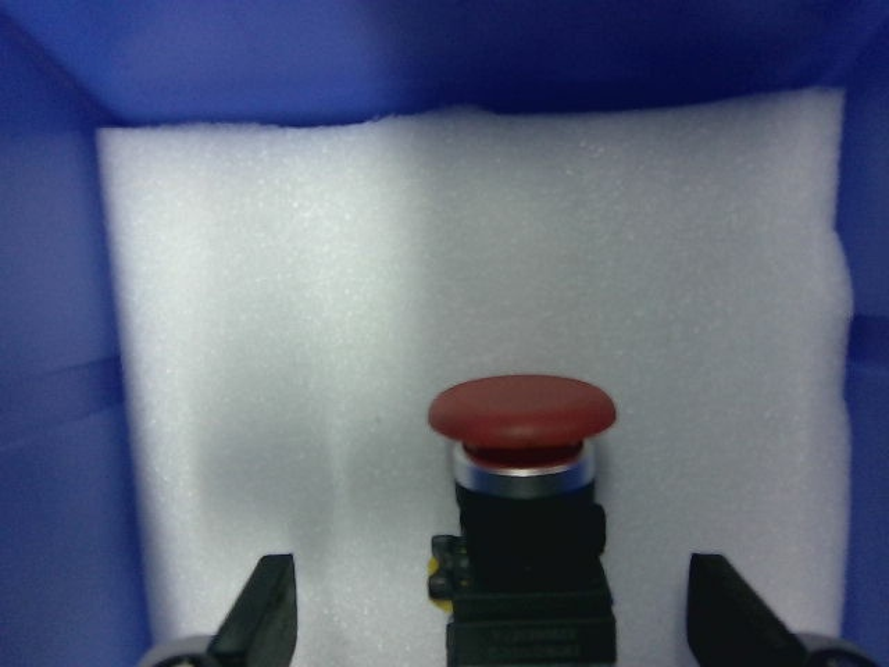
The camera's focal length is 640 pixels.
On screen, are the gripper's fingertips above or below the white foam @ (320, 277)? Below
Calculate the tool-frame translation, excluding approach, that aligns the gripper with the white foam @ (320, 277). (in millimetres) Left by 47 millimetres / up by 72 millimetres
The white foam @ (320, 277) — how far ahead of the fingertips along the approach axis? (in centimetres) 1.9 centimetres
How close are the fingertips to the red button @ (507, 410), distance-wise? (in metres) 0.043 metres
